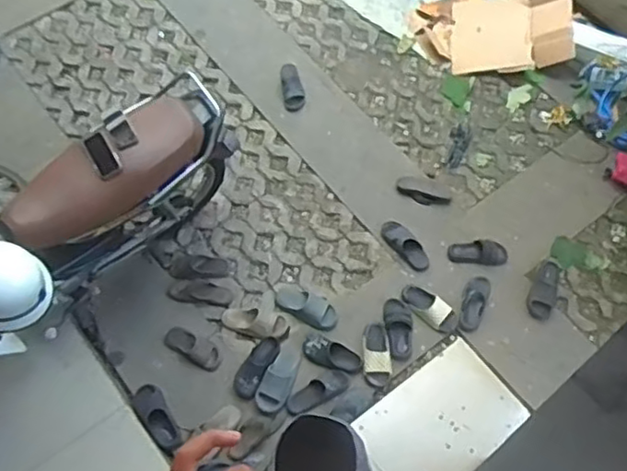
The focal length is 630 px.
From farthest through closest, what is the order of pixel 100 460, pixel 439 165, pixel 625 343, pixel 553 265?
pixel 439 165, pixel 553 265, pixel 100 460, pixel 625 343

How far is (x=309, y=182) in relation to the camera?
2.83 meters

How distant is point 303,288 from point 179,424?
0.70 m

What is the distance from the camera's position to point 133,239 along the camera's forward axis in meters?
2.40

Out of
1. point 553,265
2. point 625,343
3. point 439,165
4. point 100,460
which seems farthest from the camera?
point 439,165

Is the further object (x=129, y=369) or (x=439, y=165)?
(x=439, y=165)

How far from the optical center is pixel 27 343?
2.30 metres

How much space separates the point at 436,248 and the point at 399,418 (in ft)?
2.42

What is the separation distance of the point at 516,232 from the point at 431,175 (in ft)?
1.52

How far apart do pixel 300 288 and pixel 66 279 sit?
2.800 feet

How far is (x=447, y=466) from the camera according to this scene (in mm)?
2128

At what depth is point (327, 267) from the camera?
8.636 feet

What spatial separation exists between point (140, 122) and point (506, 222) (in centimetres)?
147.1

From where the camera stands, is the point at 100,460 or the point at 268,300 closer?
the point at 100,460

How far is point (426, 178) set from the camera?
278.4 cm

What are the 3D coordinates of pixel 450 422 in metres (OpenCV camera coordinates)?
(0.502, 0.684, 2.208)

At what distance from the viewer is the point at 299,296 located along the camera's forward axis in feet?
8.35

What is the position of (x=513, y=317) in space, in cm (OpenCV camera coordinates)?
(79.9, 32.5, 242.2)

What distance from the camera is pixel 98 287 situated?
2.41m

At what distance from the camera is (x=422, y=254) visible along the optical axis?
101.79 inches

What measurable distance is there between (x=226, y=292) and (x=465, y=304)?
96.6 cm

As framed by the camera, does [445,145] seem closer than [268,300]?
No

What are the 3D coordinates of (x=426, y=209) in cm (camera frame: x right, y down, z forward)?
(49.1, -11.0, 270.4)
